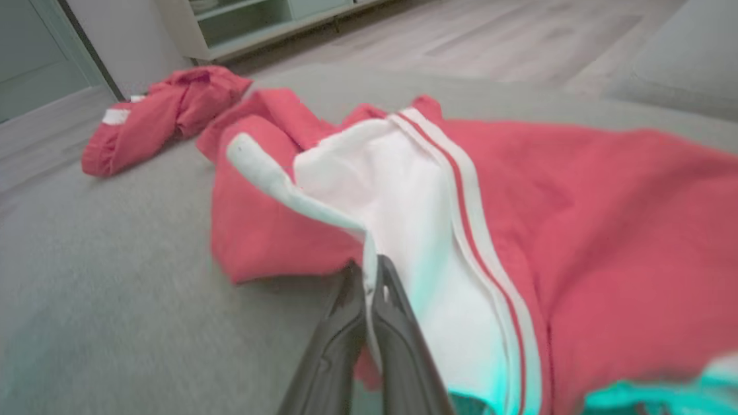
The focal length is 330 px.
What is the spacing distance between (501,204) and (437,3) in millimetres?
2870

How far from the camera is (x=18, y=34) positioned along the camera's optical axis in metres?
1.988

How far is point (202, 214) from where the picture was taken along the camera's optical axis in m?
0.223

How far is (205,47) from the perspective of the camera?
164.2cm

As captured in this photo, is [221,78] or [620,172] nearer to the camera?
[620,172]

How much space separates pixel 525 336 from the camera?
99 mm

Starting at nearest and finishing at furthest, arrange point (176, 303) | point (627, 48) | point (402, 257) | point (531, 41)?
point (402, 257), point (176, 303), point (627, 48), point (531, 41)

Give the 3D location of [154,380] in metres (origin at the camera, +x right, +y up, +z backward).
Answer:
(-0.098, -0.079, -0.138)

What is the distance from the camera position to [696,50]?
389 millimetres

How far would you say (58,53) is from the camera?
2161 millimetres

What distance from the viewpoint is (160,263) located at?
0.196 meters

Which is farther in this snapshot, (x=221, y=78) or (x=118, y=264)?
(x=221, y=78)

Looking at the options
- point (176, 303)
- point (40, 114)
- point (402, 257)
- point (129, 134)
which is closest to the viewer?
point (402, 257)

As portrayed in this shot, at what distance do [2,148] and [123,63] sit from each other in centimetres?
86.4

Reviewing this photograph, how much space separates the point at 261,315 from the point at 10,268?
0.887ft

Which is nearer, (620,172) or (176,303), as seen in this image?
(620,172)

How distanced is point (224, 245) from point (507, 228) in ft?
0.406

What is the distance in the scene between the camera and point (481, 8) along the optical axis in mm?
2257

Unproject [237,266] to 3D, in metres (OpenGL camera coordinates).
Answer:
(-0.058, -0.026, -0.140)

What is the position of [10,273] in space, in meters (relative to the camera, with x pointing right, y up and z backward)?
(-0.294, -0.053, -0.247)

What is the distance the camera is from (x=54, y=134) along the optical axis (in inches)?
67.66

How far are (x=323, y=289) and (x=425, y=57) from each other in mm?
1676

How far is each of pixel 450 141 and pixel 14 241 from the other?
393mm
